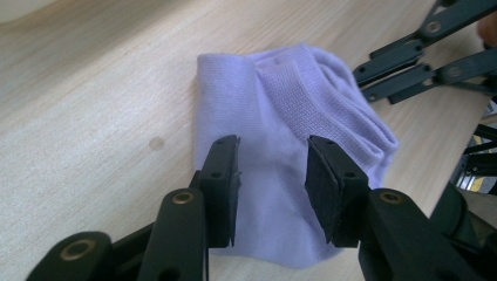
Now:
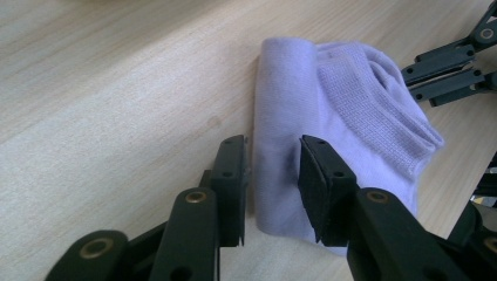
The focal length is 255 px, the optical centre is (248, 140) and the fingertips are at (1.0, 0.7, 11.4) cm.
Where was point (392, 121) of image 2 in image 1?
[339, 128]
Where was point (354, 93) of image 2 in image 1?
[299, 101]
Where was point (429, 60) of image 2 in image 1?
[381, 57]
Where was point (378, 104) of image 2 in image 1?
[325, 111]
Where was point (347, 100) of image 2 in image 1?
[293, 109]
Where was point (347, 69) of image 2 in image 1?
[291, 76]
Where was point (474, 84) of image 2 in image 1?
[429, 79]
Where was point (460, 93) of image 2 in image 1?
[414, 89]
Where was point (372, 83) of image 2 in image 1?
[323, 87]
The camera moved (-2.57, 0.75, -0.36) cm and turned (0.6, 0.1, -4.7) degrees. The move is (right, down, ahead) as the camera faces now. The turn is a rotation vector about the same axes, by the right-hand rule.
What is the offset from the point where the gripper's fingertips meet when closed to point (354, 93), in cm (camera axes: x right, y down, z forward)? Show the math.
Same point in image 1: (299, 101)
Lens distortion: small
Corrected for the turn = (299, 101) rotated by (-0.6, -0.1, 4.7) degrees = (301, 108)
Disparity in x = 301 − 354 = -53 px
Pixels from centre = 301 − 248 = 53 px
Depth = (focal length × move right − pixels from centre × move ahead) / disparity = (255 × (-2.57) − 53 × (-0.36)) / (-53) = (-655.35 − (-19.08)) / (-53) = -636.27 / (-53) = 12.0 cm
Right of the camera = (x − centre x) × depth / focal length = (354 − 248) × 12.0 / 255 = 5.0 cm
Down from the camera = (y − centre y) × depth / focal length = (93 − 140) × 12.0 / 255 = -2.2 cm
From the fingertips = (right, down, depth) − fingertips = (5.0, -2.2, 12.0) − (1.0, 0.7, 11.4) = (4.0, -2.9, 0.6) cm
Would the fingertips close on that exact spot? no
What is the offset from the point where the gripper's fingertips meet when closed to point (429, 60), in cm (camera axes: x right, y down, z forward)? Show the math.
Same point in image 1: (381, 57)
Lens distortion: small
Corrected for the turn = (381, 57) rotated by (-0.6, -0.1, 4.7) degrees = (386, 71)
Disparity in x = 386 − 429 = -43 px
Pixels from centre = 386 − 248 = 138 px
Depth = (focal length × move right − pixels from centre × move ahead) / disparity = (255 × (-2.57) − 138 × (-0.36)) / (-43) = (-655.35 − (-49.68)) / (-43) = -605.67 / (-43) = 14.1 cm
Right of the camera = (x − centre x) × depth / focal length = (429 − 248) × 14.1 / 255 = 10.0 cm
Down from the camera = (y − centre y) × depth / focal length = (60 − 140) × 14.1 / 255 = -4.4 cm
From the fingertips = (right, down, depth) − fingertips = (10.0, -4.4, 14.1) − (1.0, 0.7, 11.4) = (9.0, -5.1, 2.7) cm
Would the fingertips close on that exact spot? no
